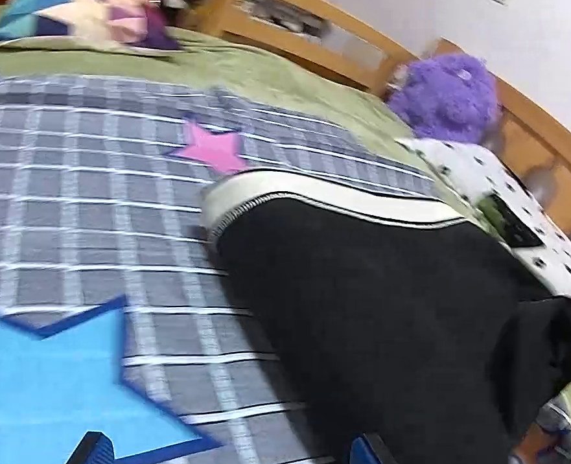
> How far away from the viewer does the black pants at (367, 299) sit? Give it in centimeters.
24.1 cm
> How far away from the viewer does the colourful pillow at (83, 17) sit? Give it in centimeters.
58.6 cm
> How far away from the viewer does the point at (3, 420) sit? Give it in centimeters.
13.8 cm
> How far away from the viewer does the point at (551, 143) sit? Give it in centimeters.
109.7 cm
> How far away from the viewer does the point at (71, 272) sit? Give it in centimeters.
23.1 cm
